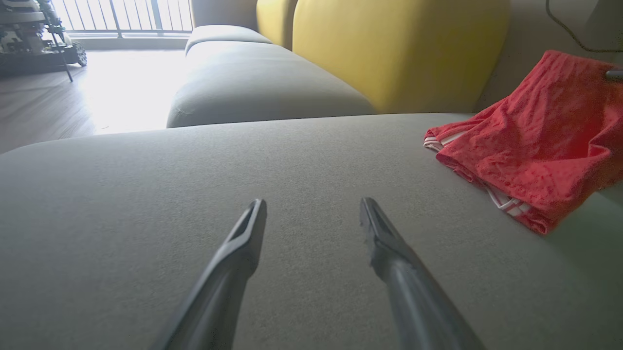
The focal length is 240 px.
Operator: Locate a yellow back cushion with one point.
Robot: (389, 49)
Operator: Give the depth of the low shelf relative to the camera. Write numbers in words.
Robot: no low shelf in this image
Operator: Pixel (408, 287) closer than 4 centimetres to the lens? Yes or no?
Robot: no
